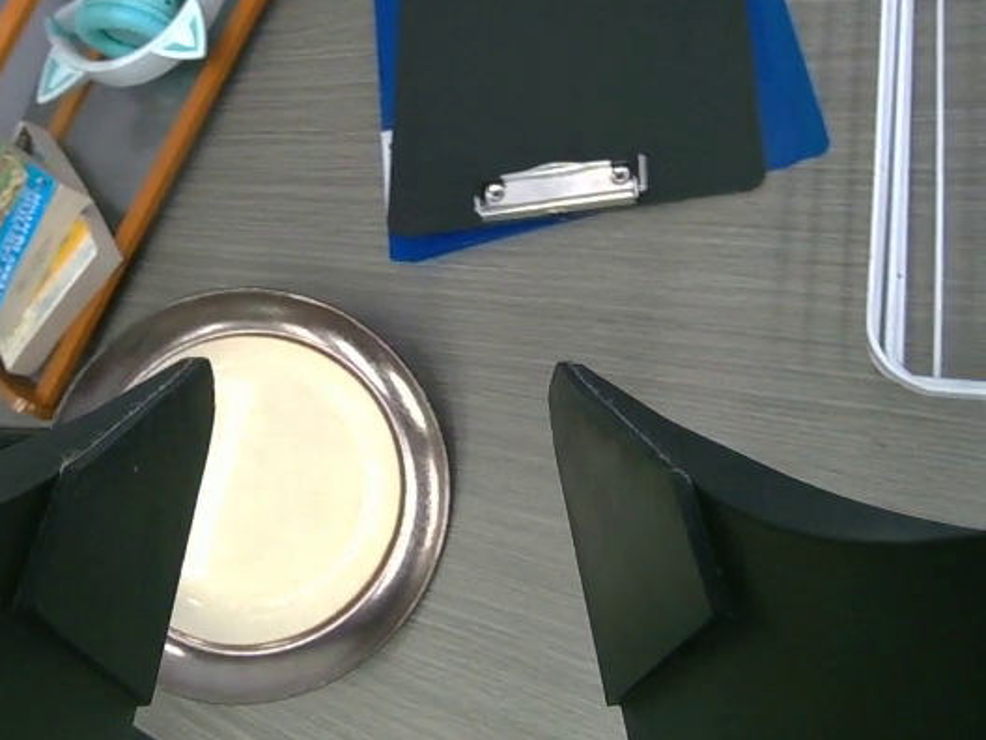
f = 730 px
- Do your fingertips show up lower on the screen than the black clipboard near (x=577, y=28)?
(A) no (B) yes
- B
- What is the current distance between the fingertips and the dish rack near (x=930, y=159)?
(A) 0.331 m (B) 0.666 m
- A
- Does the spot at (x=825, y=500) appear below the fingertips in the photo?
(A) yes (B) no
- A
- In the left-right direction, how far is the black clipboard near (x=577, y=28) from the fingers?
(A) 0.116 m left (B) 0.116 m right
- B
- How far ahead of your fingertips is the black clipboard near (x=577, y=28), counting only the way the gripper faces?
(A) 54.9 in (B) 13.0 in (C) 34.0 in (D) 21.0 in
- B
